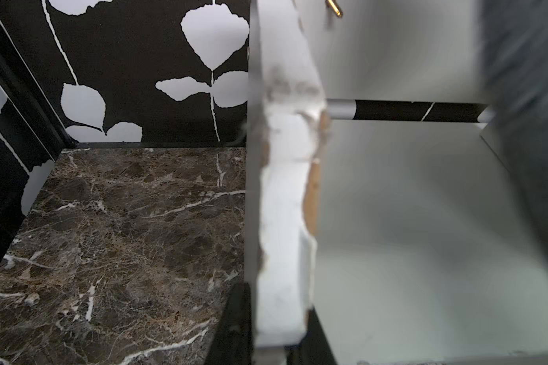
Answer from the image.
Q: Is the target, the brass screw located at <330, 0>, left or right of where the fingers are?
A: Right
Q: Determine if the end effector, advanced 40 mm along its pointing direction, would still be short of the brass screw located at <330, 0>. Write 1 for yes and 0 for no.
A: 1
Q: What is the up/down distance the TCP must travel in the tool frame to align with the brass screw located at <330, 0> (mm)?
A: Up 88 mm
